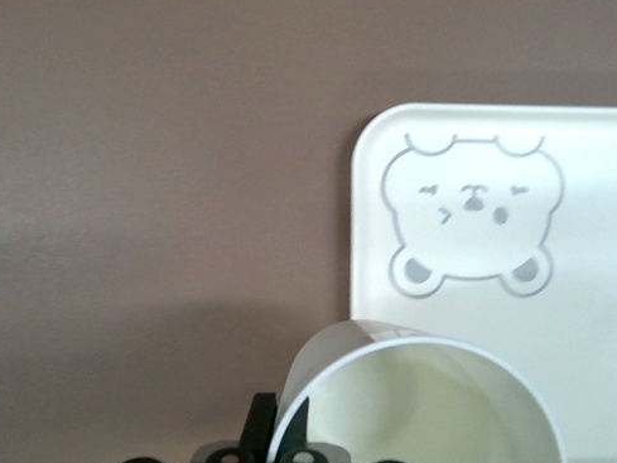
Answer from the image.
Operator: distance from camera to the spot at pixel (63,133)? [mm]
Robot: 260 millimetres
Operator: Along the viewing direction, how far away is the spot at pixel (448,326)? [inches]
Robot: 10.7 inches
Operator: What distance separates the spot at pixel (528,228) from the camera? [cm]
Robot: 27.4 centimetres
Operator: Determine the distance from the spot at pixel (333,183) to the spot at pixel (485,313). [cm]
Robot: 11.2 centimetres
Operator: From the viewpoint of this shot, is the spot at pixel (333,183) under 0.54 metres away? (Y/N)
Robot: Y
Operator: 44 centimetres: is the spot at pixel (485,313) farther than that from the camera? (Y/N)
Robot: N
